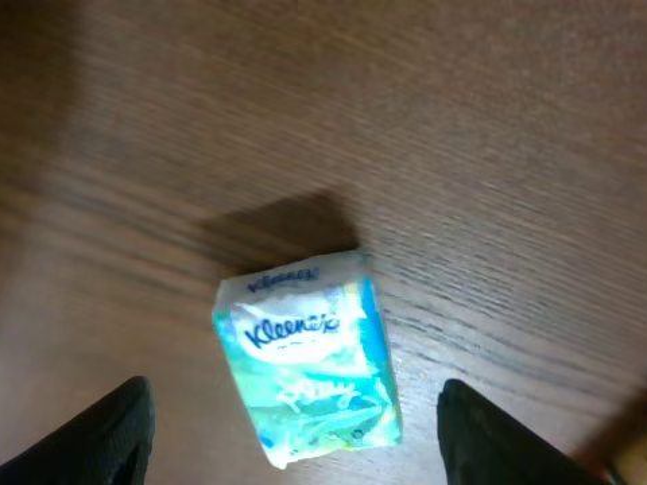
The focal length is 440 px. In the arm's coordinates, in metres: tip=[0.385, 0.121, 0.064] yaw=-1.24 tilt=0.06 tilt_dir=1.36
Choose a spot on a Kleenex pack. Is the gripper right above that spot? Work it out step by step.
Kleenex pack: at (295, 311)
Spot straight below the gripper: (301, 310)
Gap right in the image ~ -0.001 m
Gap up in the image ~ -0.001 m
Image right, in the arm's axes = (cos(yaw), sin(yaw)) = (cos(-1.24), sin(-1.24)) = (0.325, -0.946)
Image up, in the arm's axes = (-sin(yaw), cos(yaw)) = (0.946, 0.325)
Move = gap right * image right + gap up * image up = -0.001 * (0.325, -0.946) + (-0.001) * (0.946, 0.325) = (-0.001, 0.001) m
Goal = tip + move = (0.385, 0.121) + (-0.001, 0.001) = (0.384, 0.122) m
Distance to move = sqrt((-0.001)**2 + 0.001**2) = 0.001 m
Lined up (within 0.02 m)? 0.001 < 0.02, so yes
